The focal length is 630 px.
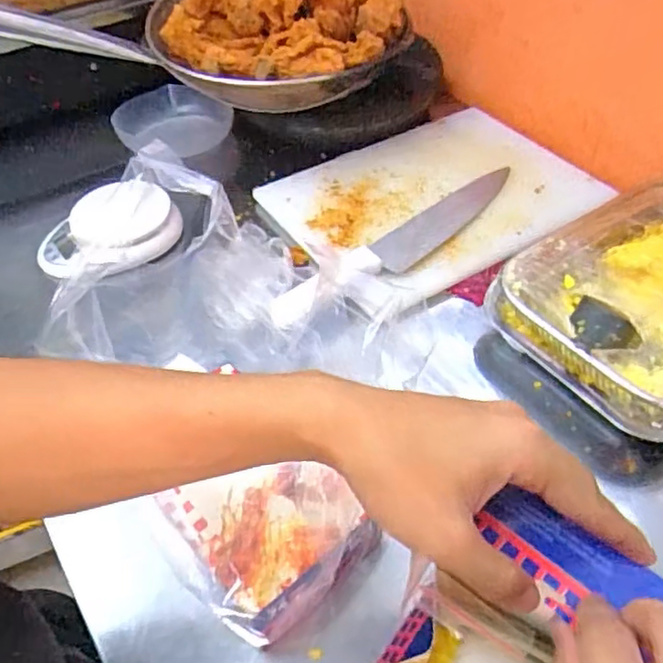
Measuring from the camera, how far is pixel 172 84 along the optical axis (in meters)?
0.840

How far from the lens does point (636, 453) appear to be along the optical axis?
52.5 centimetres

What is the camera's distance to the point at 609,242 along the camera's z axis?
0.589 meters

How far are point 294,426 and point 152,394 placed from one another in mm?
67

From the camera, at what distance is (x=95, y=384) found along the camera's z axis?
28.8 cm

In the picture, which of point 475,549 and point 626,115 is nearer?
point 475,549

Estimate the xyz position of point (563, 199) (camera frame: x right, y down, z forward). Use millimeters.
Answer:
(259, -147, 699)

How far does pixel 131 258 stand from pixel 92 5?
0.374 m

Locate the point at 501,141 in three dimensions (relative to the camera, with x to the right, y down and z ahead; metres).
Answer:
(0.212, -0.237, 0.781)

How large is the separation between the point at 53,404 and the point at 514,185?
0.589m

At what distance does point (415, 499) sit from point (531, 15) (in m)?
0.682

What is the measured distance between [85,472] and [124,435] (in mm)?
25

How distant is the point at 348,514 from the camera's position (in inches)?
16.35

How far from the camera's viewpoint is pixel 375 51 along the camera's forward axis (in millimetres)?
695

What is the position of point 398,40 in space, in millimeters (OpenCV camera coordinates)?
(81, -352, 757)

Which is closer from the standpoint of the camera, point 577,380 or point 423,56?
point 577,380

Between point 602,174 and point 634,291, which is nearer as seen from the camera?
point 634,291

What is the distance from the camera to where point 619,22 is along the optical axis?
0.653 meters

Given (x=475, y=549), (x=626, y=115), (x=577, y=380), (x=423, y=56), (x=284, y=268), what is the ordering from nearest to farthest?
(x=475, y=549), (x=577, y=380), (x=284, y=268), (x=626, y=115), (x=423, y=56)

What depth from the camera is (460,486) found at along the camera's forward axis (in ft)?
0.866

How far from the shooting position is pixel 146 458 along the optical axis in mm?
283

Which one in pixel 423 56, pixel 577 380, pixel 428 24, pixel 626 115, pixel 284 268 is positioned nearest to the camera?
pixel 577 380

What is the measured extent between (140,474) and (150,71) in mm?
671
